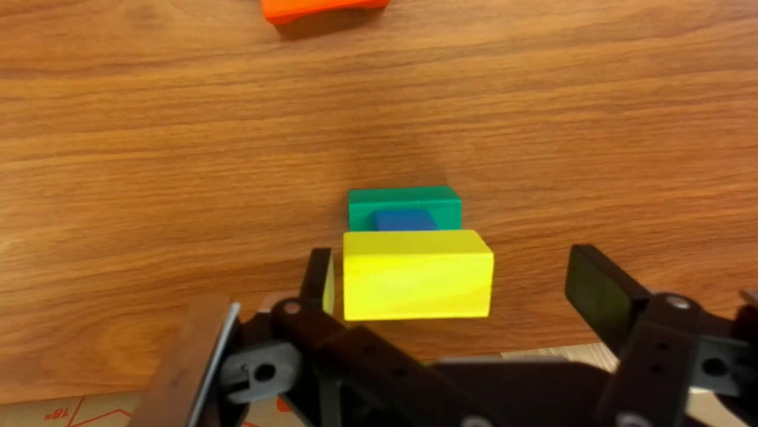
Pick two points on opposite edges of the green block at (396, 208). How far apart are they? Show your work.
Physical size ≈ 5.9 cm
Endpoints: (349, 209), (461, 207)
Size in the image = √((461 − 349)² + (209 − 207)²) = 112 px
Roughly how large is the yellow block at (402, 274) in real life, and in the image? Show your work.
Physical size ≈ 6.0 cm
Endpoints: (344, 276), (492, 273)
Size in the image = √((492 − 344)² + (276 − 273)²) = 148 px
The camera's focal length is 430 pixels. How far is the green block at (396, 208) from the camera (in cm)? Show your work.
Depth = focal length × physical size / size in the image = 430 × 5.9 / 112 = 22.7 cm
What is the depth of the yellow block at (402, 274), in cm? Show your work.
Depth = focal length × physical size / size in the image = 430 × 6.0 / 148 = 17.4 cm
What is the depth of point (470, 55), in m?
0.235
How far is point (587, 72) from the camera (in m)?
0.241
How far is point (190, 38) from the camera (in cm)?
22.5
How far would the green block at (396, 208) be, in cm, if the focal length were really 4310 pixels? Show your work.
Depth = focal length × physical size / size in the image = 4310 × 5.9 / 112 = 227.0 cm
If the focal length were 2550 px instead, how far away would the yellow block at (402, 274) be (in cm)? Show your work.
Depth = focal length × physical size / size in the image = 2550 × 6.0 / 148 = 103.4 cm
